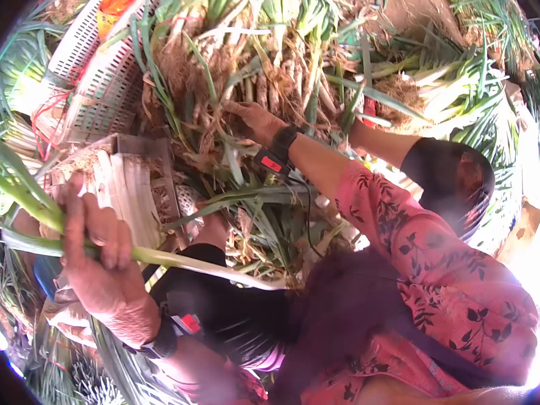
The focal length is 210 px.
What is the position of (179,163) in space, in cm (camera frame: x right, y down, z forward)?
(-30.3, -12.8, 64.0)

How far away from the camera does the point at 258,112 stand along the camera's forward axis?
360 millimetres

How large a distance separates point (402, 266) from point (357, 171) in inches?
5.93

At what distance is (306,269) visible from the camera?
21.59 inches

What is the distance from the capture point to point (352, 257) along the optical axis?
41.7cm

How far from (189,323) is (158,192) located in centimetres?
58.3

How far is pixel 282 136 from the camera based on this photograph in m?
0.35

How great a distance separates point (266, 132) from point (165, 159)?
0.27 meters

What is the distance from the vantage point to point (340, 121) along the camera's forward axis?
54.3 cm

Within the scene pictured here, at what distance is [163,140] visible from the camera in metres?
0.46

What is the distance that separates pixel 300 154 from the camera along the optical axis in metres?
0.35

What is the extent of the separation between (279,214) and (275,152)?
250 mm

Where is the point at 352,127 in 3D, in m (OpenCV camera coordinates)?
(0.234, -0.215, 0.529)

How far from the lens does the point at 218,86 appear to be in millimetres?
432

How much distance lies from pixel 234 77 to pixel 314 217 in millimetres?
411

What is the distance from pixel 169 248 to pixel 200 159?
27.8 cm

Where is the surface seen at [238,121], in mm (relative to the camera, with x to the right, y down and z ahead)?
(-69, -172, 417)

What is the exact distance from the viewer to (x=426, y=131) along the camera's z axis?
528mm
